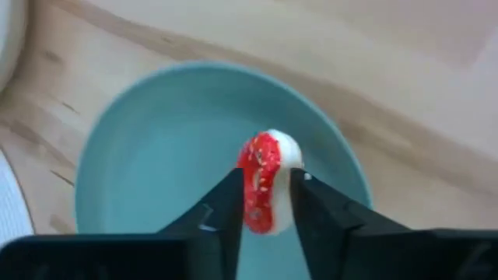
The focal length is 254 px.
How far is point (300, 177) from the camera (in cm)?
9.3
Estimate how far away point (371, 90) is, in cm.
13.2
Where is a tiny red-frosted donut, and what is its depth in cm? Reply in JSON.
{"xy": [263, 183], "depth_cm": 10.4}
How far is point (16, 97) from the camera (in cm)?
20.2
